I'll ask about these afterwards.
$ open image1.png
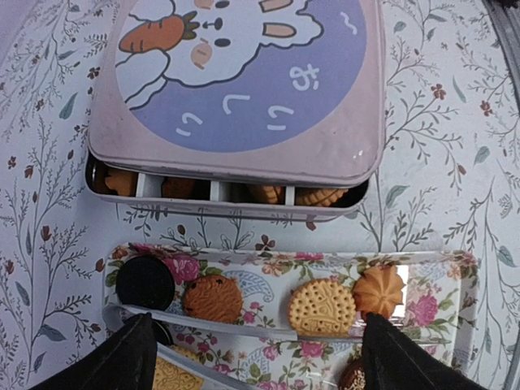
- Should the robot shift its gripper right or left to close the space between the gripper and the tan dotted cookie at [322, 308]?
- Right.
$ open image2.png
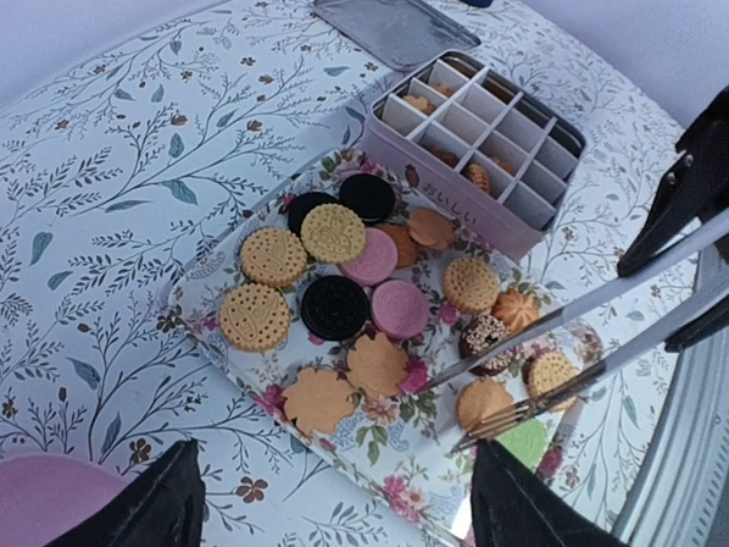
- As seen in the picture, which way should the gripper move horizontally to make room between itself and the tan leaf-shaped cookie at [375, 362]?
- Left.
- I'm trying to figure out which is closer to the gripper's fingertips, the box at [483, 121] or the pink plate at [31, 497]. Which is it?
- The pink plate.
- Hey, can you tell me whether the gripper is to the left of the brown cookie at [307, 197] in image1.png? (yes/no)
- Yes.
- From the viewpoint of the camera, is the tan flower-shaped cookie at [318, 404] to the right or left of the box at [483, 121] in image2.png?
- Left.
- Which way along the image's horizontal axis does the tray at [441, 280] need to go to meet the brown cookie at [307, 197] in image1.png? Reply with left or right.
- Left.
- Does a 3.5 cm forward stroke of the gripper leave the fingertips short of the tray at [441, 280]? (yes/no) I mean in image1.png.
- Yes.
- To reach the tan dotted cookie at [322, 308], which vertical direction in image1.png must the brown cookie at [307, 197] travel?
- Down.
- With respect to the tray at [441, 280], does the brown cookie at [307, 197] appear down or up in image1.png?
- Up.
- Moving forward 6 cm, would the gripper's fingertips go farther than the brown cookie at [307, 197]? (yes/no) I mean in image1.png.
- No.
